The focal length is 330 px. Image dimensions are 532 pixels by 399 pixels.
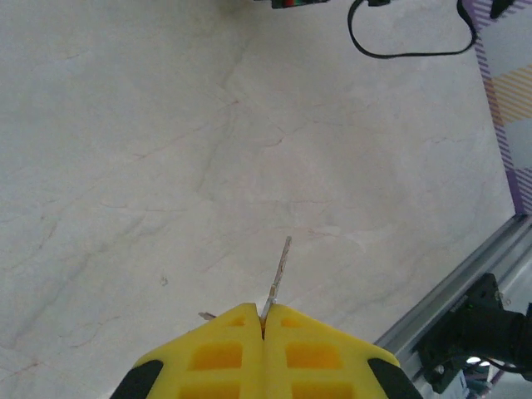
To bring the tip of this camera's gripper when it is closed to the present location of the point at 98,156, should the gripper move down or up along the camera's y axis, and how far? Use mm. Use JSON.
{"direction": "up", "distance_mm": 66}

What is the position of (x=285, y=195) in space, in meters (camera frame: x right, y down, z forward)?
(0.023, -0.005, 0.306)

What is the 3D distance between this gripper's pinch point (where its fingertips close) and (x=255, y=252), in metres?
0.192

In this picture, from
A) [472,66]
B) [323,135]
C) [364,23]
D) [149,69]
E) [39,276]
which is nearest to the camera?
[39,276]

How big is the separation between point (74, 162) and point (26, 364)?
5.02 inches

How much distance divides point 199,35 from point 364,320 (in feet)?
1.054

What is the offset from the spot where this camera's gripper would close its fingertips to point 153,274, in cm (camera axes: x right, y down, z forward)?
(-7.9, 1.9, 14.5)

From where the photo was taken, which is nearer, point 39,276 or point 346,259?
point 39,276

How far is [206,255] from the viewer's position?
26.0cm

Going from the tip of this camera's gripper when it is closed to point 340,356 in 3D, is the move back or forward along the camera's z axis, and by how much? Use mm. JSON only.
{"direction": "back", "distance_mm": 28}

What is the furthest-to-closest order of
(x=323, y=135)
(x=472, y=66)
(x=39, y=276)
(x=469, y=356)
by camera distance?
(x=472, y=66) → (x=469, y=356) → (x=323, y=135) → (x=39, y=276)

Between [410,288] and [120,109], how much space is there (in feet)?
1.199

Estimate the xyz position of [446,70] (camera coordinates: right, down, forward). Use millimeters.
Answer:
(276, -193, 481)

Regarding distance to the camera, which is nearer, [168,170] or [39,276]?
[39,276]

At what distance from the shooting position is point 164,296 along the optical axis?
0.240 meters

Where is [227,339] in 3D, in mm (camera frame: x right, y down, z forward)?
(-7, 31, 72)

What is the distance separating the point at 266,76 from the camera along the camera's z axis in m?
0.306

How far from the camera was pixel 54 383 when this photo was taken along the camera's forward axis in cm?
20.1

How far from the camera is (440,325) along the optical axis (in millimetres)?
412

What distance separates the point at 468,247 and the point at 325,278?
0.923 ft

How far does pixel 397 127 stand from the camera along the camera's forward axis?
1.331 ft

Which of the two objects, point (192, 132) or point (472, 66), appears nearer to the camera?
point (192, 132)

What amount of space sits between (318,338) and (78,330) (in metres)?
0.198

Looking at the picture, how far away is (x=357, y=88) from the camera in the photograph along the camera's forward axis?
1.220 ft

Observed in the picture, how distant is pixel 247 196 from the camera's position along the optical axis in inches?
11.19

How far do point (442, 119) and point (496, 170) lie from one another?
168mm

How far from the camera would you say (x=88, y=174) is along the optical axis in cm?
22.0
